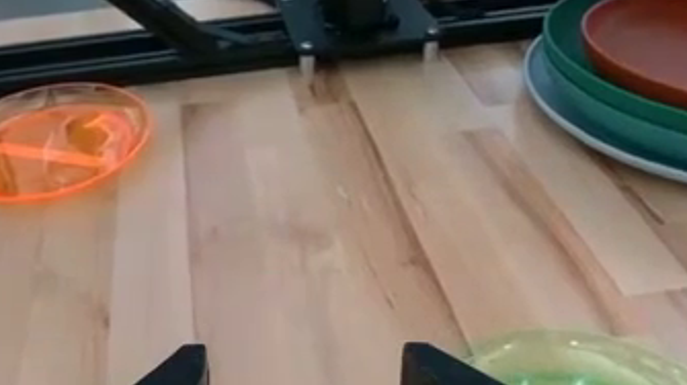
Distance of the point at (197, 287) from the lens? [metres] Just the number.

0.365

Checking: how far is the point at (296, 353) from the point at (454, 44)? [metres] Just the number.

0.355

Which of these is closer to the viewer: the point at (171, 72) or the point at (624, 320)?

point at (624, 320)

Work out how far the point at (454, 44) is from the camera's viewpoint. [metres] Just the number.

0.595

